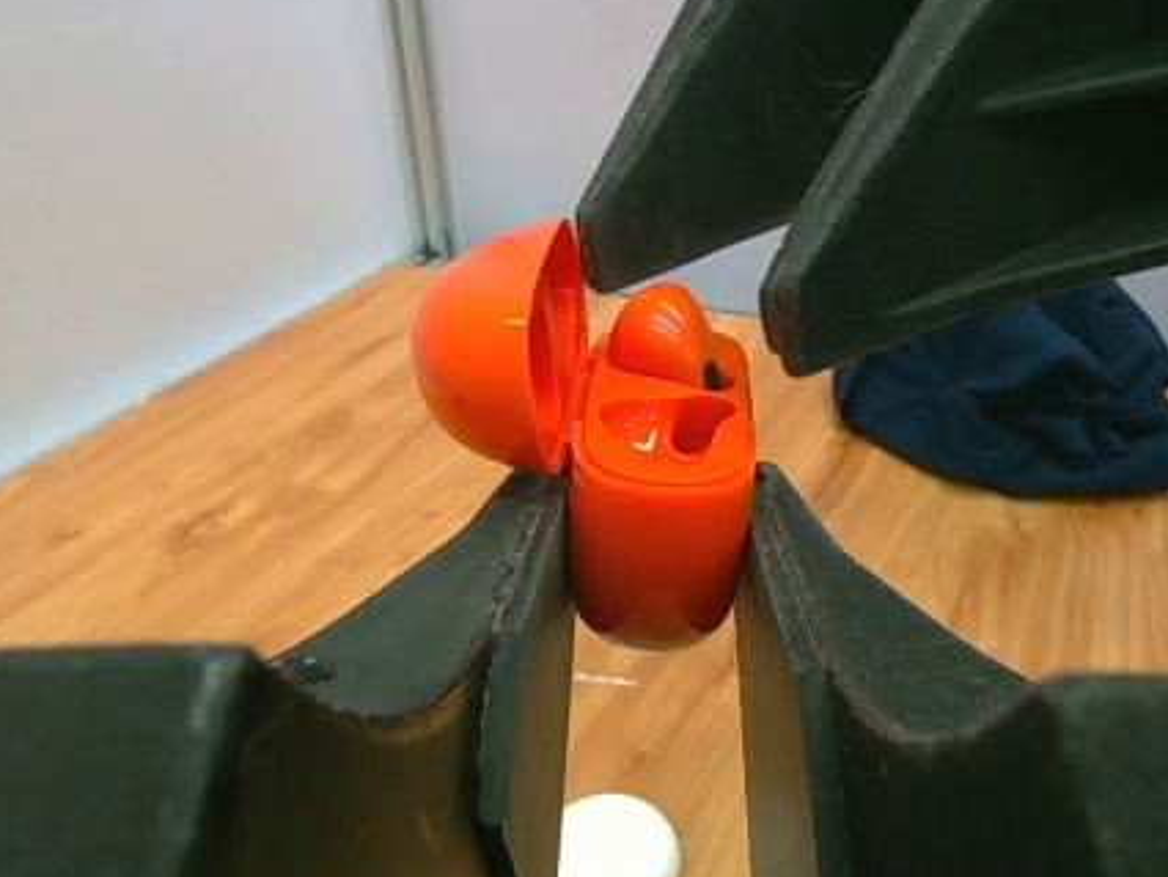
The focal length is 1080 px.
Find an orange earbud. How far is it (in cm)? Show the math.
Position in the image: (660, 339)
Opposite edges: (617, 319), (713, 344)
Size in the image = sqrt((713 - 617)^2 + (344 - 319)^2) = 99 px
Real size: about 1.2 cm
Depth = focal length * real size / size in the image = 1080 * 1.2 / 99 = 13.1 cm
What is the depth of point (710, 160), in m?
0.155
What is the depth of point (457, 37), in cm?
92.6
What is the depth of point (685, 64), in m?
0.149
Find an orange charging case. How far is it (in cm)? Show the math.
Position in the image: (655, 443)
Opposite edges: (486, 244), (739, 587)
Size in the image = sqrt((739 - 486)^2 + (587 - 244)^2) = 426 px
Real size: about 4.8 cm
Depth = focal length * real size / size in the image = 1080 * 4.8 / 426 = 12.2 cm
